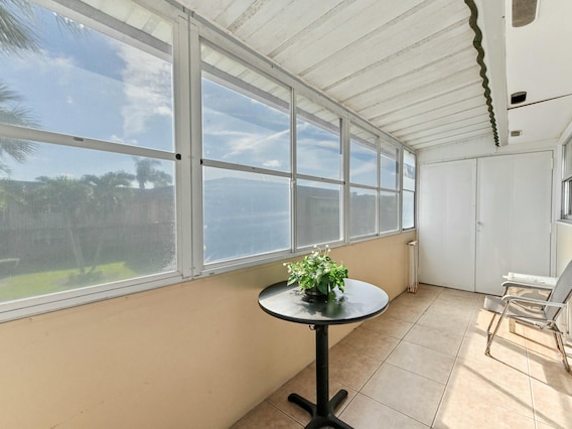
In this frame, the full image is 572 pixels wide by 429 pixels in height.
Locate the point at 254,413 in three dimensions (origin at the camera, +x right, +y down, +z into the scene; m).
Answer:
(-0.21, 1.37, 1.75)

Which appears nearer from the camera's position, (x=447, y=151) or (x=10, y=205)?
(x=10, y=205)

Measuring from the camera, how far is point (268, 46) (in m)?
1.74

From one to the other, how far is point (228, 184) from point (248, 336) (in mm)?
1044

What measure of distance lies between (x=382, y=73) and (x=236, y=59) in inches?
45.9

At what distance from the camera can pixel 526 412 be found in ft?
5.37

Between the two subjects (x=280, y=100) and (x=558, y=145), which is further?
(x=558, y=145)

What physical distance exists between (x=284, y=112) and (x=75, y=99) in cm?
134

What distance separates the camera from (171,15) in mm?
1390

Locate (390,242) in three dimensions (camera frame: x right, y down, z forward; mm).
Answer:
(1548, 407, 3620)

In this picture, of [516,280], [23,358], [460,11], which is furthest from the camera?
[516,280]

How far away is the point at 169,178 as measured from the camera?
1.42 m

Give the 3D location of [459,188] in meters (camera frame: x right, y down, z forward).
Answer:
(2.91, -0.43, 4.03)

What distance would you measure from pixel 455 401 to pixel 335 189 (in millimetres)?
1972

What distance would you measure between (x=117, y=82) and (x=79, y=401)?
4.74ft

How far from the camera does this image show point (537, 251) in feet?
11.2

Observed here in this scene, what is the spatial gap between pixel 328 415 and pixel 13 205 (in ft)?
6.43

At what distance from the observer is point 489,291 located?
3.82 meters

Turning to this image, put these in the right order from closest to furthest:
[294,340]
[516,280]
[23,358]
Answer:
[23,358]
[294,340]
[516,280]

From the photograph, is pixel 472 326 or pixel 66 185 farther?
pixel 472 326

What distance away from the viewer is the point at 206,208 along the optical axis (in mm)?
1583

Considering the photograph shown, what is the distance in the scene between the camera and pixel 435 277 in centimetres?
435

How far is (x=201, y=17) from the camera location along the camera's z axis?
4.93 feet
